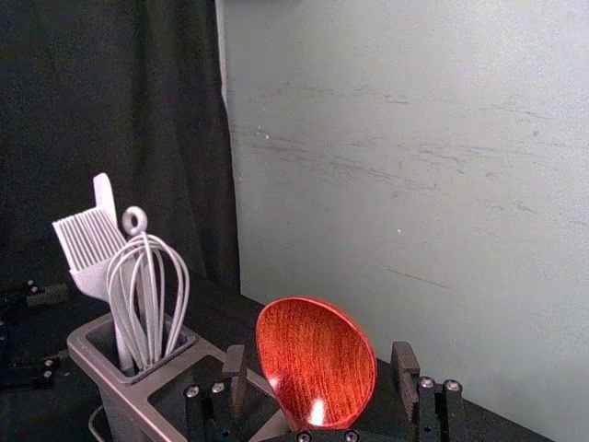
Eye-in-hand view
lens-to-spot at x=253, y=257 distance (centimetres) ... 95.9
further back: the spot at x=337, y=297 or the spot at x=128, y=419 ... spot at x=337, y=297
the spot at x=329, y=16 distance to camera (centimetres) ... 63.4
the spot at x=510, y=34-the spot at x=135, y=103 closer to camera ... spot at x=510, y=34
